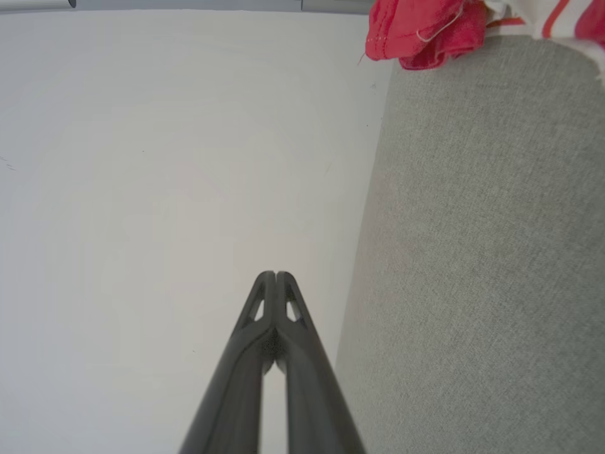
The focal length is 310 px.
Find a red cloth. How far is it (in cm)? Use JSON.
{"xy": [401, 17], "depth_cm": 17.1}
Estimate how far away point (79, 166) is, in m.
0.538
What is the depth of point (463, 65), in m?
0.199
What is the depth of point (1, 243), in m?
0.585
